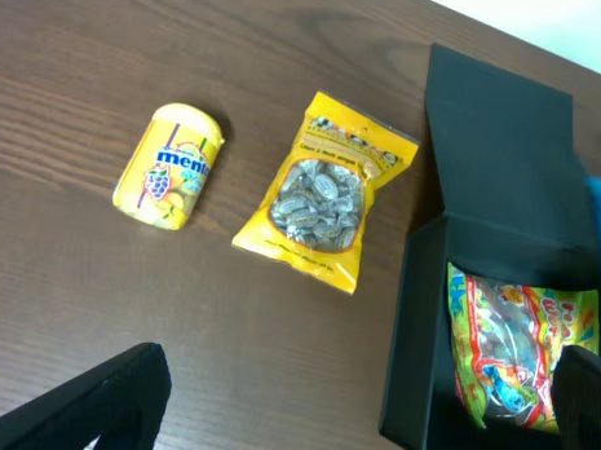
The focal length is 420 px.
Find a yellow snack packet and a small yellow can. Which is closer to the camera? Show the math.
Yellow snack packet: pixel (304, 229), depth: about 36.2 cm
Small yellow can: pixel (163, 179), depth: about 31.0 cm
Compare the depths: 31.0 < 36.2
Answer: small yellow can
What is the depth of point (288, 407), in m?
0.345
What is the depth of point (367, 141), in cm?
39.1
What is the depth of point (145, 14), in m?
0.402
